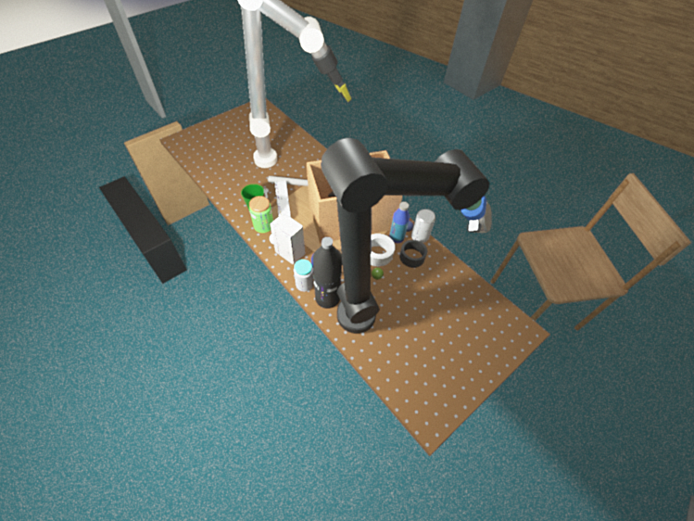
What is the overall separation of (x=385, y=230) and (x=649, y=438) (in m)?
1.783

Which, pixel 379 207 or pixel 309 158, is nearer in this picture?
pixel 379 207

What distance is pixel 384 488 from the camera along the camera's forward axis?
1.807 m

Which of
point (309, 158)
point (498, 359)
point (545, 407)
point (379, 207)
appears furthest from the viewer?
point (545, 407)

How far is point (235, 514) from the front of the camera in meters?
1.719

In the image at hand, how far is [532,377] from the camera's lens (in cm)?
214.7

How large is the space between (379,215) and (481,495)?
141.0cm

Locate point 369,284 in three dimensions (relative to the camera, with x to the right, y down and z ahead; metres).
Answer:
(0.062, 0.066, 1.086)

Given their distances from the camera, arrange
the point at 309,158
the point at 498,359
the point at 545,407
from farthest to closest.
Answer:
1. the point at 545,407
2. the point at 309,158
3. the point at 498,359

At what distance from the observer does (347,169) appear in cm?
71.7

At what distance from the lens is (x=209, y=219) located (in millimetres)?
2720

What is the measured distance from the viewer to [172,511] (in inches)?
67.58

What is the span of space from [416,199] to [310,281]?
5.896 ft

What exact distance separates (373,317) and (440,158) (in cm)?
55.3

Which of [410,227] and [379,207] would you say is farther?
[410,227]

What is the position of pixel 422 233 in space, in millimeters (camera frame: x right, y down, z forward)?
(279, -101, 1435)

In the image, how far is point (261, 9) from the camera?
48.18 inches

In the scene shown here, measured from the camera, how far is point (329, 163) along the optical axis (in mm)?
749

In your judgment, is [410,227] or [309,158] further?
[309,158]

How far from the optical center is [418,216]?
140.3 cm

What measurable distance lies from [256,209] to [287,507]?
1.358 m

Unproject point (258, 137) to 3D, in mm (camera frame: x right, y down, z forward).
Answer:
(-366, -505, 1595)

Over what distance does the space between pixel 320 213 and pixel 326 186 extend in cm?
21.4
